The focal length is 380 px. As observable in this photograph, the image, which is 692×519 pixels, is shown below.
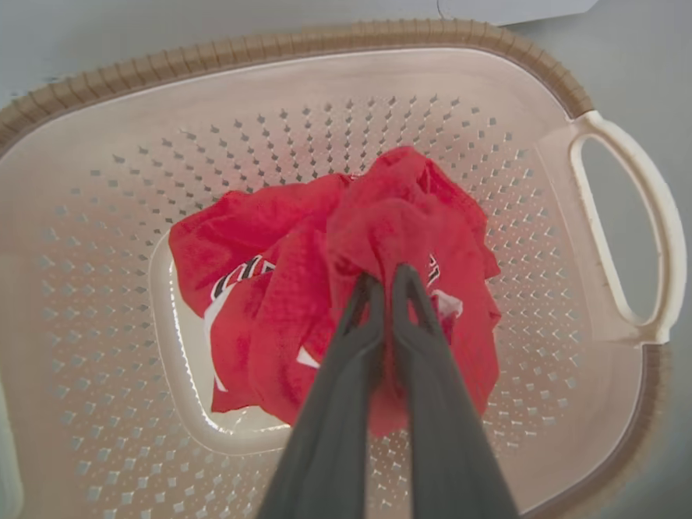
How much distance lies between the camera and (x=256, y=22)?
24.9cm

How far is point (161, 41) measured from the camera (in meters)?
0.252

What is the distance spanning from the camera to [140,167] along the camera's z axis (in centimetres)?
22.4

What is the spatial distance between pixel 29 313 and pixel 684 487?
1.681 feet

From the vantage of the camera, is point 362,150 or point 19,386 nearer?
point 19,386

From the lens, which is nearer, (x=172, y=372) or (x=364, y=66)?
(x=364, y=66)

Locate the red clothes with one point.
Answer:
[269, 296]

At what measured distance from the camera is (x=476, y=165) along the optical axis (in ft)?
0.900

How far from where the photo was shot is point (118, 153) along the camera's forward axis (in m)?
0.209

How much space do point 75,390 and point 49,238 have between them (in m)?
0.075

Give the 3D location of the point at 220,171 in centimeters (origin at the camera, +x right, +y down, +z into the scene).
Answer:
(-7.9, -5.5, 25.5)

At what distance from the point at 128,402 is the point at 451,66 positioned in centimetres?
25.9

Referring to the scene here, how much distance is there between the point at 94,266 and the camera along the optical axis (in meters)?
0.230

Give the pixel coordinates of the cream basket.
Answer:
[605, 140]

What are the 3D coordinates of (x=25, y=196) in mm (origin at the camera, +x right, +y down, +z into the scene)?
(-142, -28, 186)

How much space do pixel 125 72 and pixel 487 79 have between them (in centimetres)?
17.5

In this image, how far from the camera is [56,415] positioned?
19.0 centimetres

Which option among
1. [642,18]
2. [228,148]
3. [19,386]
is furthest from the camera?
[642,18]

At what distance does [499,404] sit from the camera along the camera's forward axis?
0.263 meters
